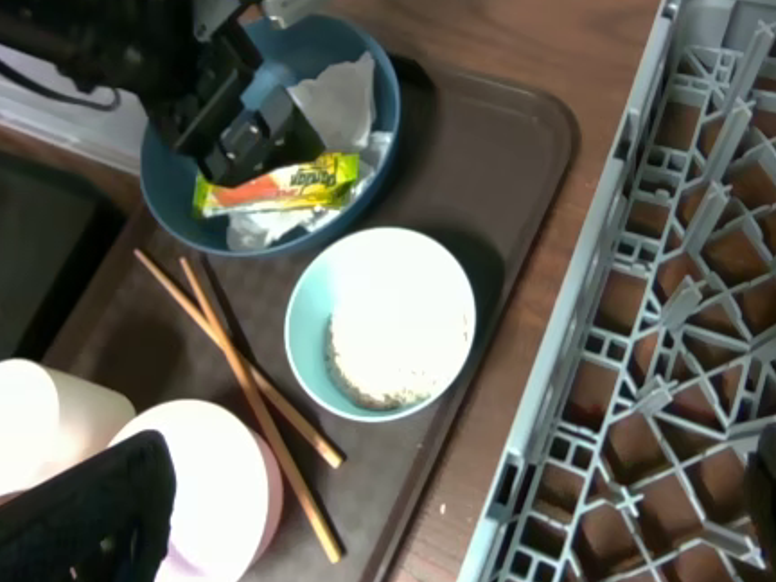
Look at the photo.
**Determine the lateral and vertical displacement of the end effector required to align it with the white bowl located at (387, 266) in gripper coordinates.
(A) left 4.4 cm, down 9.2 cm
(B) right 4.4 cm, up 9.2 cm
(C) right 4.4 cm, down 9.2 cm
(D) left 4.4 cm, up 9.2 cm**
A

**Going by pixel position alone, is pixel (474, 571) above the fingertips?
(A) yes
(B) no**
B

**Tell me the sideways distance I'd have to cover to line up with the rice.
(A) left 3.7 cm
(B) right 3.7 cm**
A

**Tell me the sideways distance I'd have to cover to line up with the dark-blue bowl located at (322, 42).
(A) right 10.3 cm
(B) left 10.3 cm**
B

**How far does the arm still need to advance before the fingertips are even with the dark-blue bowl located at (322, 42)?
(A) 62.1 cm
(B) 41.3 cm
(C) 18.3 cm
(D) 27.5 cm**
B

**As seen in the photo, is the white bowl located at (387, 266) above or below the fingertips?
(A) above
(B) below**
A

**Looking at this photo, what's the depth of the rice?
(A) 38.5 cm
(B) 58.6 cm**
A

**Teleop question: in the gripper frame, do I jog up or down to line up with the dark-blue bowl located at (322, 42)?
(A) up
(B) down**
A

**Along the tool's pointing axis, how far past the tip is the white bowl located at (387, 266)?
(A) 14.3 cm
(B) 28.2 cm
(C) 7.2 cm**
B

